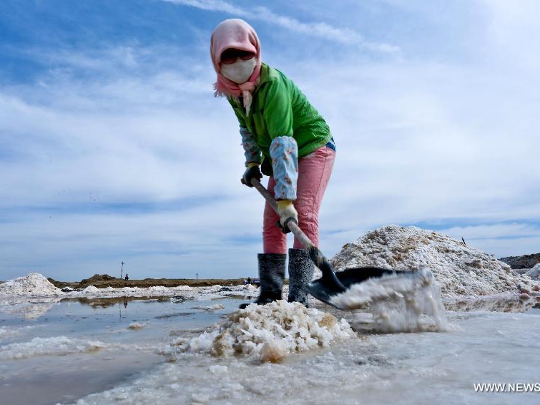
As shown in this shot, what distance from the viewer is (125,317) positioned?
319cm

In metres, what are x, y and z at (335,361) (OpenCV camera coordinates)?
(0.23, 0.55, 1.33)

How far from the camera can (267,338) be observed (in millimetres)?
1472

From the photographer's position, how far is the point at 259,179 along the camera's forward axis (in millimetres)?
3338

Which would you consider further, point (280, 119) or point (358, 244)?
point (358, 244)

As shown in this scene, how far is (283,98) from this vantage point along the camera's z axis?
8.57ft

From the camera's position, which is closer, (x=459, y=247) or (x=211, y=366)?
(x=211, y=366)

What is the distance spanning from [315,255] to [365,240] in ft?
10.6

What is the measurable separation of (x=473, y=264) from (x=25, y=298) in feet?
25.9

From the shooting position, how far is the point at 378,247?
519 cm

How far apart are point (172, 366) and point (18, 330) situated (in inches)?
66.7

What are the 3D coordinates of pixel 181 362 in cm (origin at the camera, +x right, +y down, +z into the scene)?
(-33, 59, 141)

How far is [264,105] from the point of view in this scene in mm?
2679

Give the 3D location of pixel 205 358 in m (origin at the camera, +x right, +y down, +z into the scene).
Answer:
(-0.25, 0.60, 1.46)

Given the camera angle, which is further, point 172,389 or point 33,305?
point 33,305

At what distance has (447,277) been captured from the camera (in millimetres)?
4843

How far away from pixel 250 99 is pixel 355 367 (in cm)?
201

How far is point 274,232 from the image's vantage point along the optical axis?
9.89 ft

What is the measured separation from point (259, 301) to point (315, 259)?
0.77 m

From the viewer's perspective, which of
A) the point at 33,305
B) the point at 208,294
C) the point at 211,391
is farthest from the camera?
the point at 208,294

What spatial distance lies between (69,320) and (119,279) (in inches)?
931

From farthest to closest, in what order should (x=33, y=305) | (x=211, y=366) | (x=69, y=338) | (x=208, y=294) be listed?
1. (x=208, y=294)
2. (x=33, y=305)
3. (x=69, y=338)
4. (x=211, y=366)

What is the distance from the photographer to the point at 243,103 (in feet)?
9.42
